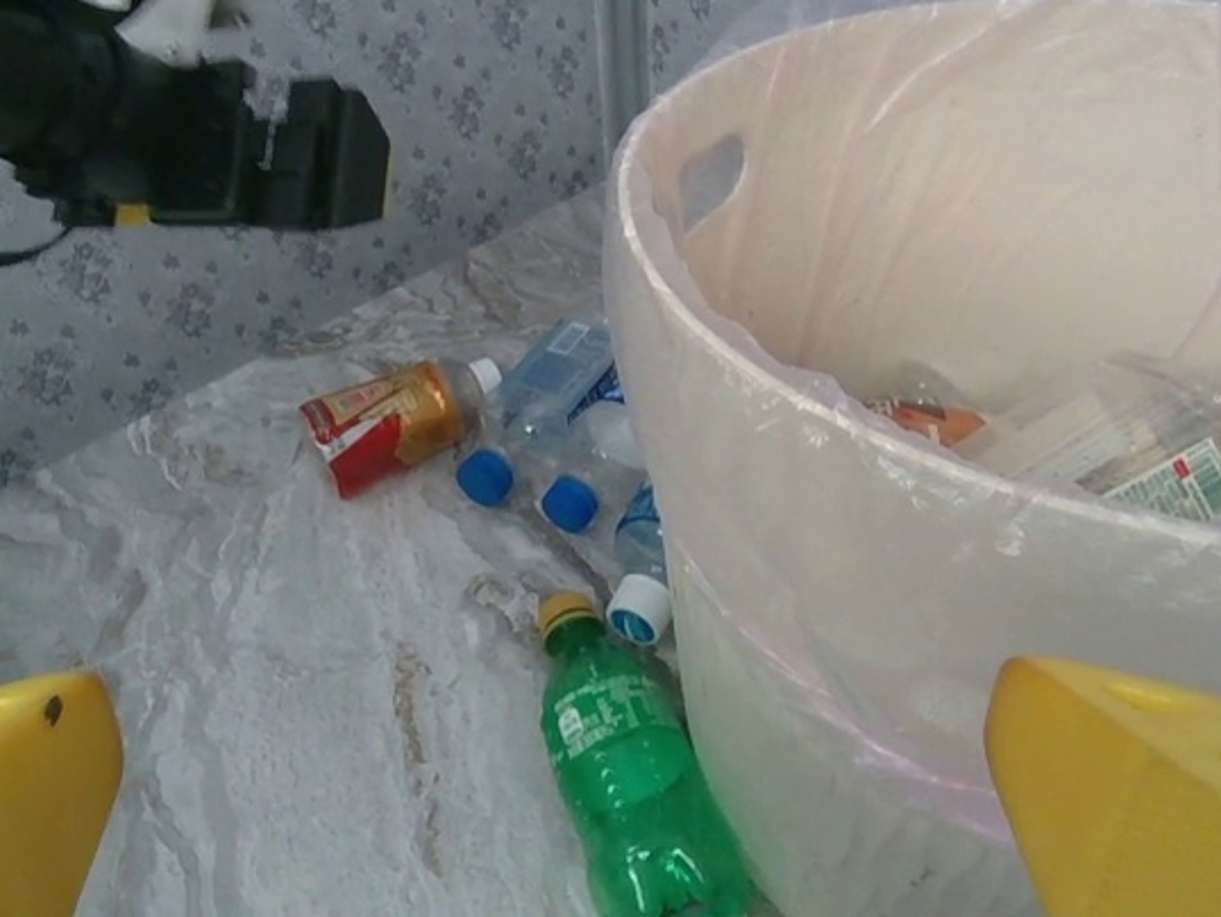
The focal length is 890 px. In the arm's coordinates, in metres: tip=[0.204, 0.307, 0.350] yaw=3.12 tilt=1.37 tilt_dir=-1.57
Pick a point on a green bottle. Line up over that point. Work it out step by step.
Green bottle: at (663, 850)
Going straight down, the gripper lands: below the picture
Gap right in the picture ~ 0.015 m
Gap up in the picture ~ 0.106 m
Picture right, in the arm's axes = (cos(yaw), sin(yaw)) = (cos(3.12), sin(3.12)) = (-1.000, 0.022)
Picture up, in the arm's axes = (-sin(yaw), cos(yaw)) = (-0.022, -1.000)
Move = gap right * picture right + gap up * picture up = 0.015 * (-1.000, 0.022) + 0.106 * (-0.022, -1.000) = (-0.017, -0.106) m
Target = tip + move = (0.204, 0.307) + (-0.017, -0.106) = (0.187, 0.201) m
Length of the move = sqrt((-0.017)**2 + (-0.106)**2) = 0.107 m
Lined up already (within 0.02 m)? 0.107 >= 0.02, so no
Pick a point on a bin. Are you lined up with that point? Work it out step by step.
Bin: at (1006, 189)
Going straight down, the gripper lands: below the picture
Gap right in the picture ~ 0.182 m
Gap up in the picture ~ 0.279 m
Picture right, in the arm's axes = (cos(yaw), sin(yaw)) = (cos(3.12), sin(3.12)) = (-1.000, 0.022)
Picture up, in the arm's axes = (-sin(yaw), cos(yaw)) = (-0.022, -1.000)
Move = gap right * picture right + gap up * picture up = 0.182 * (-1.000, 0.022) + 0.279 * (-0.022, -1.000) = (-0.188, -0.275) m
Target = tip + move = (0.204, 0.307) + (-0.188, -0.275) = (0.016, 0.032) m
Length of the move = sqrt((-0.188)**2 + (-0.275)**2) = 0.333 m
Lined up (within 0.02 m)? 0.333 >= 0.02, so no
